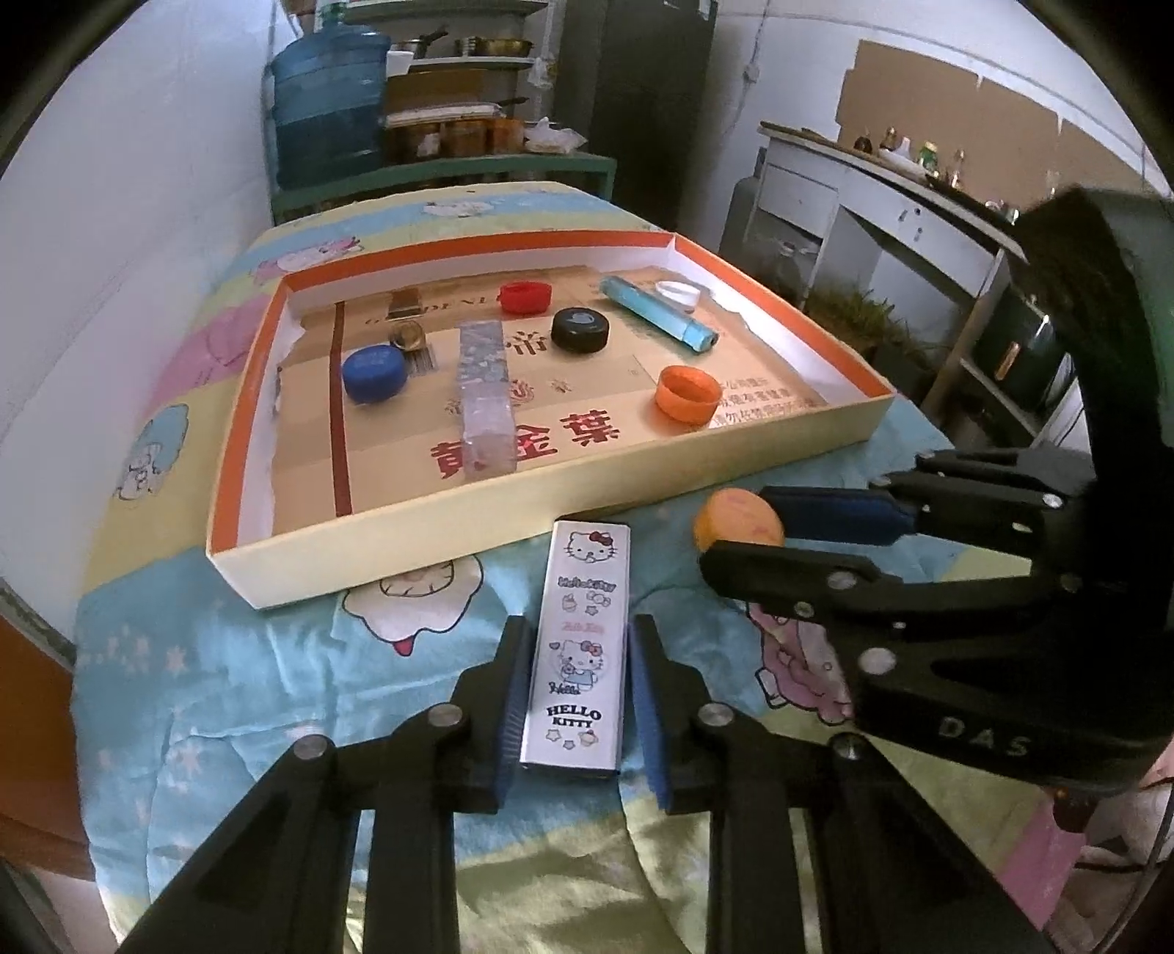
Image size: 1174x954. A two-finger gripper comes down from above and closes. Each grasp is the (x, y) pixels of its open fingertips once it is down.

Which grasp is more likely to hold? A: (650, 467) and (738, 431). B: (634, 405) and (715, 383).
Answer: B

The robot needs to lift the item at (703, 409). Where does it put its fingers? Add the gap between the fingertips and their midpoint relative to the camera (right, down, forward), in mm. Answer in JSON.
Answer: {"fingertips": [[634, 382], [737, 420]], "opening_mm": 52, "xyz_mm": [49, -52, 201]}

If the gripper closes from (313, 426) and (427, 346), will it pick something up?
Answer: No

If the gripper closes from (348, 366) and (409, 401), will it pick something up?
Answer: Yes

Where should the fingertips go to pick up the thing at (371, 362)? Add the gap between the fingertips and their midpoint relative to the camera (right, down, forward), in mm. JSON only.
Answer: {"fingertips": [[339, 368], [415, 401]], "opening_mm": 54, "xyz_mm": [-94, -59, 184]}

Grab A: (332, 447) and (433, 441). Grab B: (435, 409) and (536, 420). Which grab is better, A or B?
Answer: B

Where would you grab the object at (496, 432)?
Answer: [[434, 403], [532, 395]]

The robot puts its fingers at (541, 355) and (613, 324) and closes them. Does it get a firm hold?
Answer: Yes

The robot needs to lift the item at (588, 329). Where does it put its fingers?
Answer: [[531, 332], [626, 344]]

